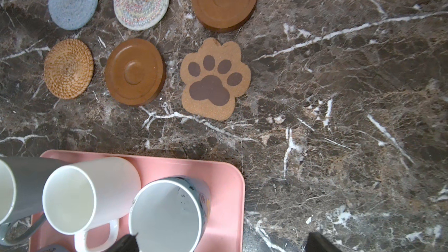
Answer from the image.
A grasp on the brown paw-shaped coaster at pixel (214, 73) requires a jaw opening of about 116 millimetres.
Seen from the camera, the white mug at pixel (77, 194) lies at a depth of 255 millimetres.
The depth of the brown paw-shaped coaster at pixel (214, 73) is 285 millimetres.
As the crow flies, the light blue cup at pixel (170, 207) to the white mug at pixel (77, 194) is 136 millimetres.
